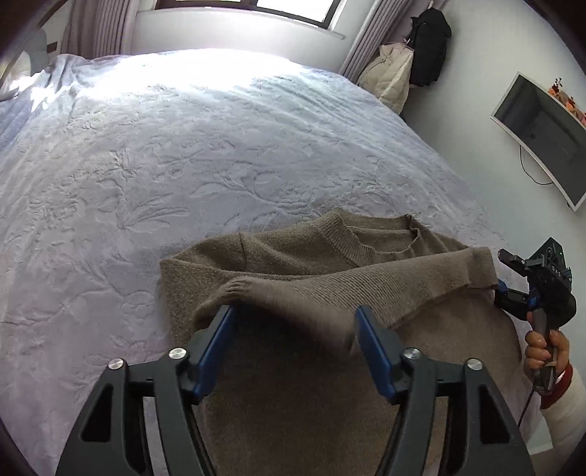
Given the spot at <208, 131> and the spot at <407, 109>, return the one closer to the camera.
spot at <208, 131>
whats closer to the camera the spot at <327, 76> or the spot at <314, 168>
spot at <314, 168>
Work out whether the spot at <290, 155> or the spot at <464, 135> is the more distant one.
spot at <464, 135>
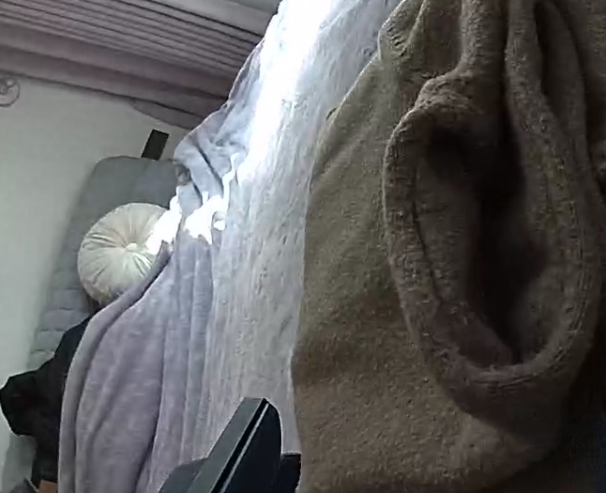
Given the spot at <184, 9> and the spot at <94, 249>, return the one closer to the camera.
spot at <94, 249>
whats closer to the camera the spot at <92, 16> or the spot at <266, 119>
spot at <266, 119>
Work out whether the spot at <284, 336> or the spot at <181, 312> is the more distant one.
spot at <181, 312>
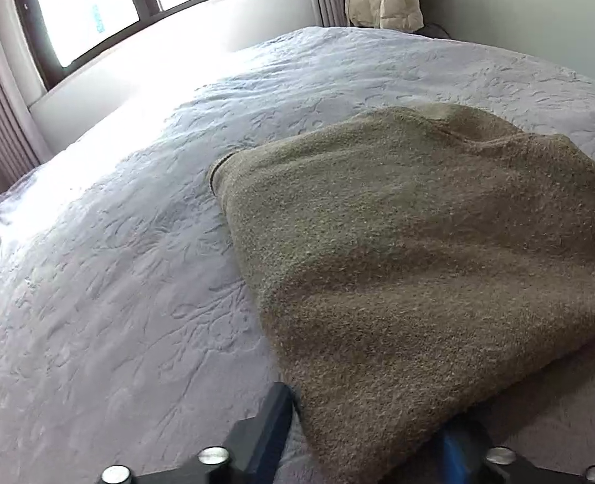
Given the spot at <343, 143> and the spot at <392, 9>, return the one closer to the camera.
spot at <343, 143>
whats closer to the camera the spot at <301, 72> or the spot at <357, 421>
spot at <357, 421>
Work out whether the spot at <355, 372> or the spot at <373, 235> is the more distant one.
spot at <373, 235>
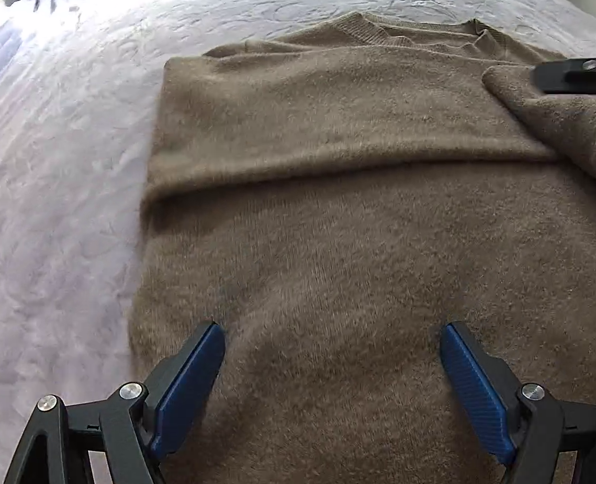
Given the spot at <82, 193> and the spot at <474, 274>, return the one closer to the camera.
spot at <474, 274>
whats closer to the camera the spot at <513, 192> or the spot at <203, 17>
spot at <513, 192>
Work out whether the spot at <539, 258> or the spot at <101, 81> is the more distant one.
spot at <101, 81>
